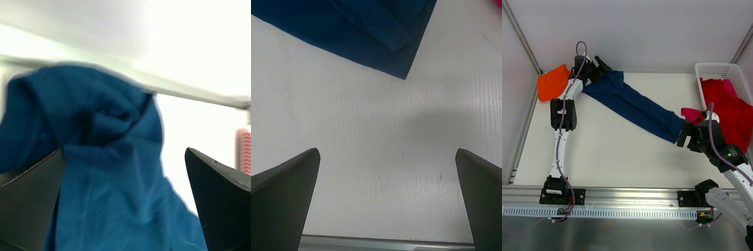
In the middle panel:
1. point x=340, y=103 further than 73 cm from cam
No
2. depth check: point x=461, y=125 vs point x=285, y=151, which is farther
Point x=285, y=151
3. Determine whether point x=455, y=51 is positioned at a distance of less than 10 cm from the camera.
No
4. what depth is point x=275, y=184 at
9.5 cm
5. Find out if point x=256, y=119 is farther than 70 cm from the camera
No
